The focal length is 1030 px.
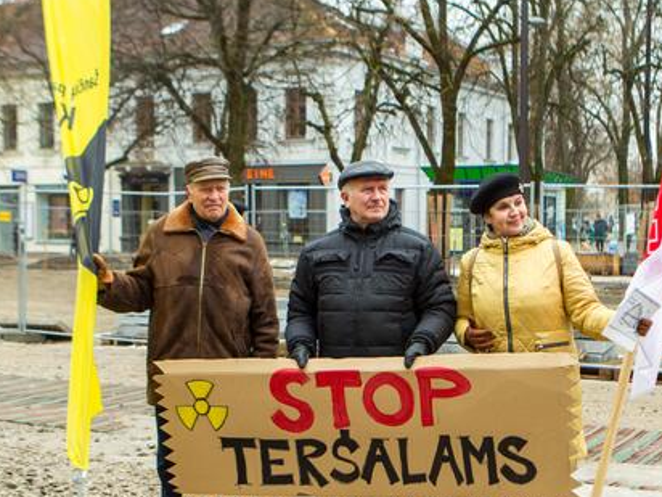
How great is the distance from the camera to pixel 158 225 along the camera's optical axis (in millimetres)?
4863

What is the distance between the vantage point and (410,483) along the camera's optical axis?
170 inches

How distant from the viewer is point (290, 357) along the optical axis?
15.0ft

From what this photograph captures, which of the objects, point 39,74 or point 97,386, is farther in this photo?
point 39,74

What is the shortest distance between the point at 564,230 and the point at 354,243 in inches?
351

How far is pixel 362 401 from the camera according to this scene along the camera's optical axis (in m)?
4.37

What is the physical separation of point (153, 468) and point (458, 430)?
10.5 ft

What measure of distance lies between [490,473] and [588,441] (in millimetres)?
4049

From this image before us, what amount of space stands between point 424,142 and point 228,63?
254 inches

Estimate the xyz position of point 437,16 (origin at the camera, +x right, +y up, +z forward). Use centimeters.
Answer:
(271, 585, 2621)

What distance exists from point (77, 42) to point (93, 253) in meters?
0.86

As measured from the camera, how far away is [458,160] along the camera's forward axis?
164 ft

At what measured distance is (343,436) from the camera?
4390 millimetres

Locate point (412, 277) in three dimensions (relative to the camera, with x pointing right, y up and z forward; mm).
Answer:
(360, -128, 4546)

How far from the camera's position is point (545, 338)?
14.3 ft

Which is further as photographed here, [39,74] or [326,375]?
[39,74]

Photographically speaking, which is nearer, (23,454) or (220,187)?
(220,187)

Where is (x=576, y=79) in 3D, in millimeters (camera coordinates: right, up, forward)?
(8004, 5506, 33511)

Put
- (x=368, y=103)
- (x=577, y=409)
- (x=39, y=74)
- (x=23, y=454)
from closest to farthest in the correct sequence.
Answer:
(x=577, y=409)
(x=23, y=454)
(x=368, y=103)
(x=39, y=74)

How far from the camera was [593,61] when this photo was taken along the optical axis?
37.4 m

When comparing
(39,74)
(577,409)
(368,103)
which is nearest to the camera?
(577,409)

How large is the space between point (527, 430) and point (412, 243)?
98 centimetres

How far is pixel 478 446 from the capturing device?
4260 millimetres
